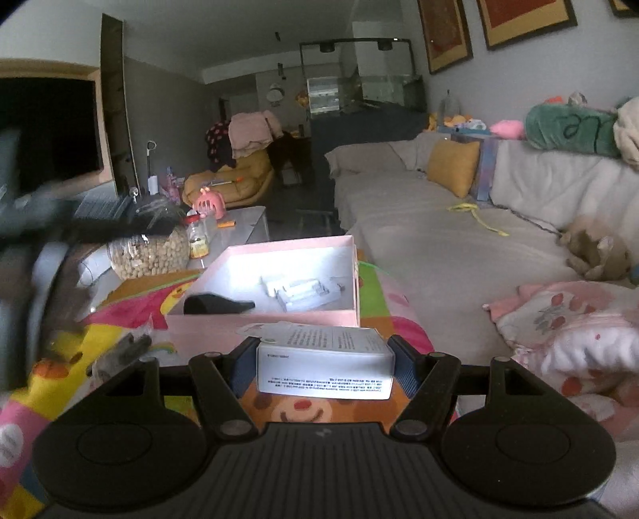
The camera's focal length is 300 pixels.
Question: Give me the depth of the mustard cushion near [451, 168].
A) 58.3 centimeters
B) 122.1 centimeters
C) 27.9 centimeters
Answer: B

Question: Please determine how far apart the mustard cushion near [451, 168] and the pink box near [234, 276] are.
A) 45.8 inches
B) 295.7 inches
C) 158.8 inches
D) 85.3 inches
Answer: A

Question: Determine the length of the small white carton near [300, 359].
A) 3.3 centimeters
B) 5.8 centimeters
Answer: B

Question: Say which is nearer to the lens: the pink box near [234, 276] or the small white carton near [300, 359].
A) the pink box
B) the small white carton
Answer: B

